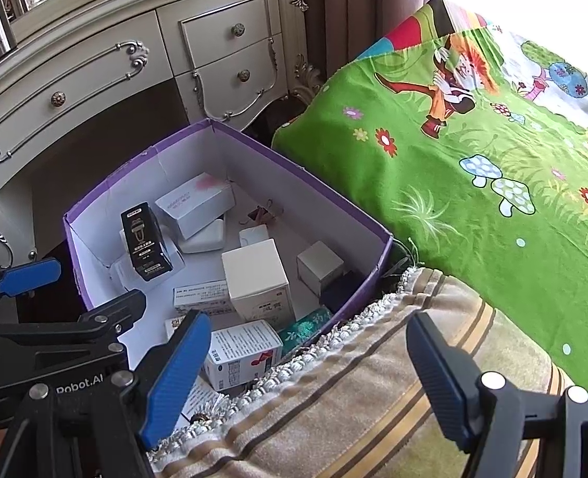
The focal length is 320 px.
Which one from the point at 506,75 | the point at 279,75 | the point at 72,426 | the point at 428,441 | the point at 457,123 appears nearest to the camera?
the point at 72,426

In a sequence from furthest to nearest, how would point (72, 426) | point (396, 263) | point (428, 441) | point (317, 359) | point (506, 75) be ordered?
1. point (506, 75)
2. point (396, 263)
3. point (317, 359)
4. point (428, 441)
5. point (72, 426)

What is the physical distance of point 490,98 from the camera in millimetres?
408

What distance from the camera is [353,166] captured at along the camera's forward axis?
0.307m

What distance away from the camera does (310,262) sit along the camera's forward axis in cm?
33.8

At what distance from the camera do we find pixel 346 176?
308 millimetres

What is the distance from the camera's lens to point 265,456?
0.119m

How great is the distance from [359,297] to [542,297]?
0.168 m

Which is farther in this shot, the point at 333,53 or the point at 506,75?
the point at 333,53

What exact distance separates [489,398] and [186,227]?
36.0 centimetres

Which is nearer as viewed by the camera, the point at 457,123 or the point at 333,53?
the point at 457,123

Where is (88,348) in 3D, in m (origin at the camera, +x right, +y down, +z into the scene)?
(-0.086, 0.046, 0.108)

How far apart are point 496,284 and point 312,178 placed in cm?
19.7

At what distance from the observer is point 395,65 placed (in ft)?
1.213

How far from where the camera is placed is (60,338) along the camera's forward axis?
106 millimetres

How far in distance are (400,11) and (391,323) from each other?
2.085 ft

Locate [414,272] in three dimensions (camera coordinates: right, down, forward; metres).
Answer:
(0.097, 0.027, 0.244)

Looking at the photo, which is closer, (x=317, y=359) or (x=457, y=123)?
(x=317, y=359)

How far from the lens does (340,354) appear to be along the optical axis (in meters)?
0.161

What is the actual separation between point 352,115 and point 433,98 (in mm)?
153

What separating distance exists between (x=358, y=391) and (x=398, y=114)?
1.044 feet

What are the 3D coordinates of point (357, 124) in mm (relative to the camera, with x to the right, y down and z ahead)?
(67, -121, 320)

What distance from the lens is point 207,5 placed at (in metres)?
0.465
